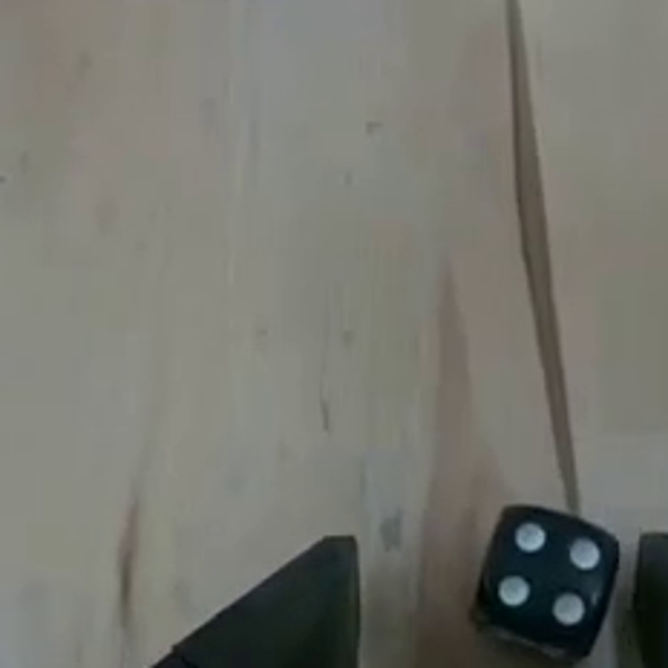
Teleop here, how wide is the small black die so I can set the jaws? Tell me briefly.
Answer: Approximately 1.4 cm.
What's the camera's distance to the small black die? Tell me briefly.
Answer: It's roughly 10.2 cm from the lens.
